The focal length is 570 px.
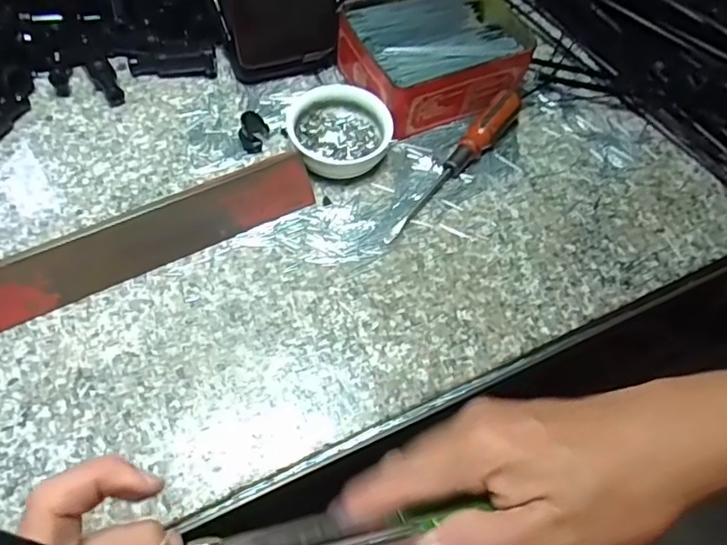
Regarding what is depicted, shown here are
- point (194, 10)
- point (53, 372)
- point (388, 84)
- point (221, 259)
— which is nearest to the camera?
point (53, 372)

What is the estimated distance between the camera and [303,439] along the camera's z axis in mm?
313

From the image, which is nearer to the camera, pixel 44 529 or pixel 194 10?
pixel 44 529

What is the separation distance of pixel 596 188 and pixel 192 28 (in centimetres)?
33.3

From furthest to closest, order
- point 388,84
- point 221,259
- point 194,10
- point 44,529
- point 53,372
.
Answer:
1. point 194,10
2. point 388,84
3. point 221,259
4. point 53,372
5. point 44,529

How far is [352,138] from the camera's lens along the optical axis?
0.426 metres

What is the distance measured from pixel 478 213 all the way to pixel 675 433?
214mm

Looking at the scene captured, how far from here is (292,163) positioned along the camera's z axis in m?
0.386

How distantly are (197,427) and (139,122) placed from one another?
24.2cm

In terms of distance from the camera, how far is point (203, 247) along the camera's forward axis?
1.224ft

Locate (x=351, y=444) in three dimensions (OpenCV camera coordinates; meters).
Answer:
(-0.007, 0.097, 0.318)

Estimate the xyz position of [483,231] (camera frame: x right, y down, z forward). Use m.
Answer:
(0.082, -0.028, 0.404)

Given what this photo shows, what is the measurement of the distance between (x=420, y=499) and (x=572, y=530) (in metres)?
0.058

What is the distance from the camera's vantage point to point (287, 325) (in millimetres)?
350

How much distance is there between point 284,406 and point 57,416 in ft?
0.415

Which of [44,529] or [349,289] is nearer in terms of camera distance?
[44,529]

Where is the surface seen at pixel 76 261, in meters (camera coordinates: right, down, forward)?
(-0.173, -0.007, 0.335)

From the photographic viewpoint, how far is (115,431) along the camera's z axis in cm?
30.5

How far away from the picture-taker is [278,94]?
1.507ft

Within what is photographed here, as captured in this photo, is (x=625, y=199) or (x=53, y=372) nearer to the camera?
(x=53, y=372)

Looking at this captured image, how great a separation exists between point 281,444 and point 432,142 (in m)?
0.253

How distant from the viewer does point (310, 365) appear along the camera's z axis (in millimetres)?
337

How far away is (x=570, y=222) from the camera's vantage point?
41.8 cm
